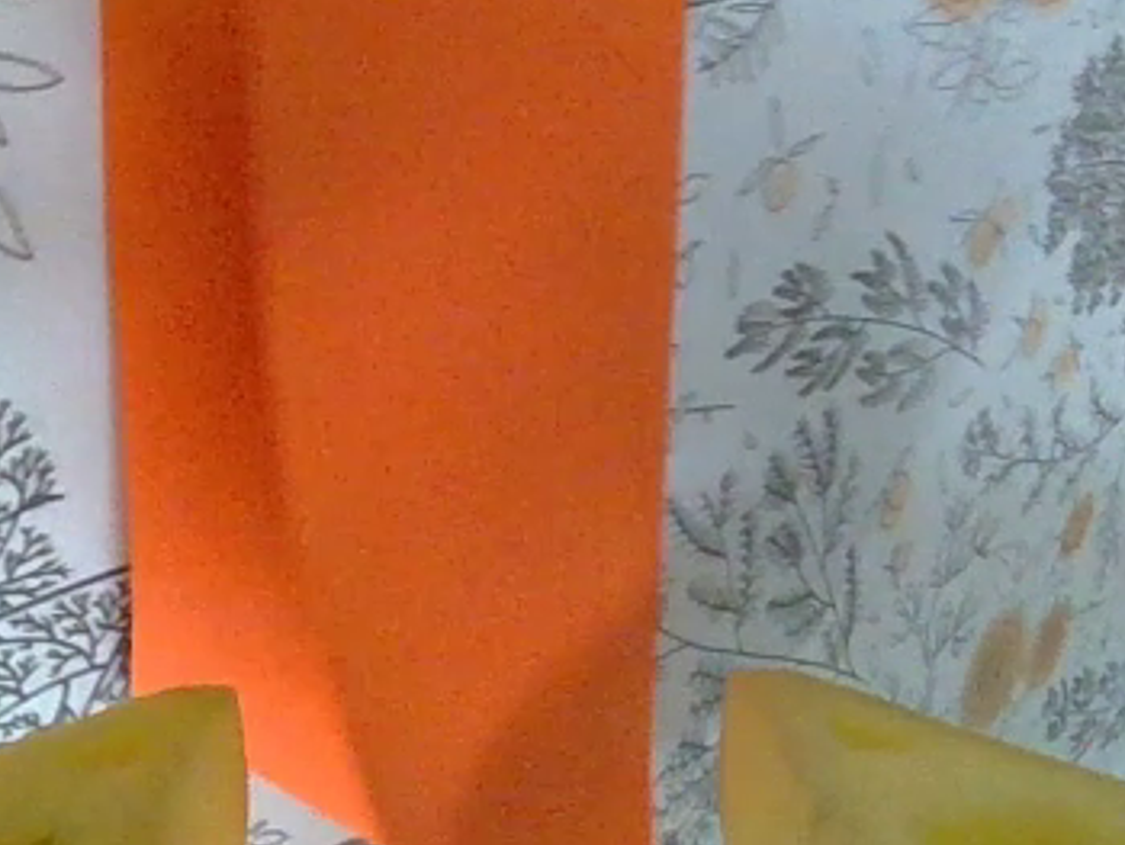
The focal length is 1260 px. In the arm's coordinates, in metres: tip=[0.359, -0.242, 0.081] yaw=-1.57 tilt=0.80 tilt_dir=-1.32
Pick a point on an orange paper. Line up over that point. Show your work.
Orange paper: at (403, 152)
Going straight down, the gripper lands at: (67, 487)
Error right in the picture ≈ 0.041 m
Error up in the picture ≈ 0.033 m
Picture right, in the arm's axes = (cos(yaw), sin(yaw)) = (cos(-1.57), sin(-1.57)) = (0.001, -1.000)
Picture up, in the arm's axes = (-sin(yaw), cos(yaw)) = (1.000, 0.001)
Move = error right · picture right + error up · picture up = 0.041 · (0.001, -1.000) + 0.033 · (1.000, 0.001) = (0.033, -0.041) m
Target = tip + move = (0.359, -0.242) + (0.033, -0.041) = (0.392, -0.283) m
Distance to move = √(0.033² + (-0.041)²) = 0.053 m
Lined up before moving (within 0.02 m)? 0.053 ≥ 0.02, so no
